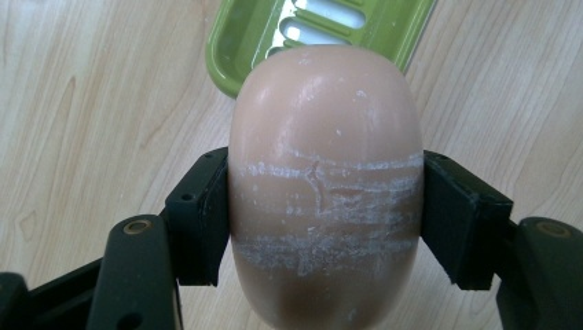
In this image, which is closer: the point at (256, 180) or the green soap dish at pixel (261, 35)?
the point at (256, 180)
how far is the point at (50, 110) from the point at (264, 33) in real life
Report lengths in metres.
0.147 metres
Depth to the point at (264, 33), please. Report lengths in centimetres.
16.5 centimetres
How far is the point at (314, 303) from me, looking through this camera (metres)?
0.078 metres
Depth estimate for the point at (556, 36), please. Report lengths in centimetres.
16.2 centimetres
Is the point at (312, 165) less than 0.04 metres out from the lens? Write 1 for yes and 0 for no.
0
